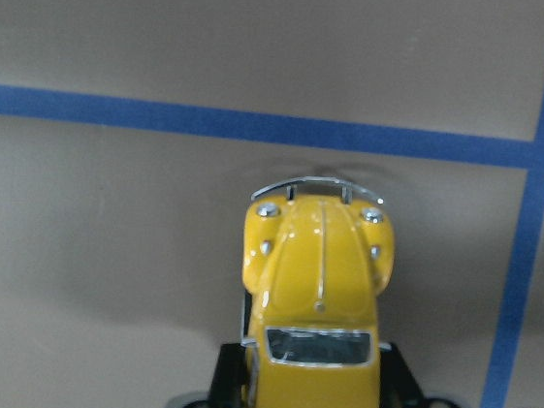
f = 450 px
Input: Which is at a greater distance from the camera, the car near (316, 293) or the spot at pixel (510, 276)?
Output: spot at pixel (510, 276)
Input: Of the spot at pixel (154, 203) and the spot at pixel (249, 403), which is a longer way from the camera?
Output: spot at pixel (154, 203)
Input: Estimate the camera's range to the spot at pixel (422, 250). (in centimeters) Digits only.
Output: 17.1
Input: What distance separates the spot at pixel (205, 96) from the camera, in centimeters? Digits only.
Output: 15.9
Input: Please verify whether the lens is less than 8 centimeters from the spot at pixel (470, 182).
Output: No
Input: Need depth of the spot at pixel (112, 247) from the camera. (in centimeters) Digits only.
Output: 16.8
Input: If you stretched a string from the car near (316, 293) straight to the spot at pixel (205, 96), how long would it be, in centimeters? Digits only.
Output: 7.9
